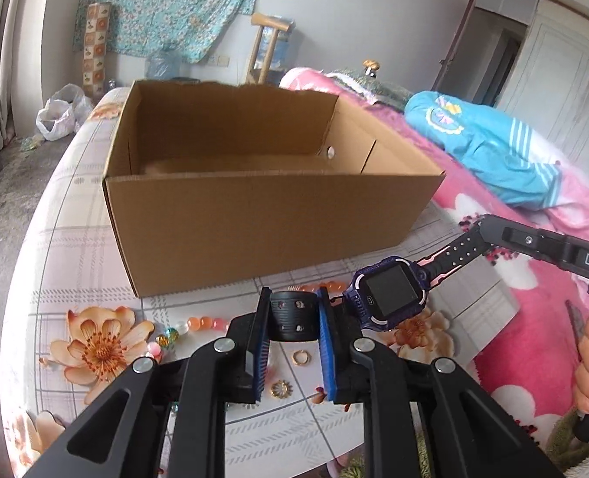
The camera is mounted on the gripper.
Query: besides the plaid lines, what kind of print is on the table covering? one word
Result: Floral
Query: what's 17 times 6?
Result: 17 times 6 is 102.
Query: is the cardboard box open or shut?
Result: The cardboard box is open at the top.
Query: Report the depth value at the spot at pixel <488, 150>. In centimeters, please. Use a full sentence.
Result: The spot at pixel <488, 150> is at a depth of 57.2 cm.
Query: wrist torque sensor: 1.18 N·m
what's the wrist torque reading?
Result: 1.18 N·m
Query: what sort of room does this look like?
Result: a bedroom
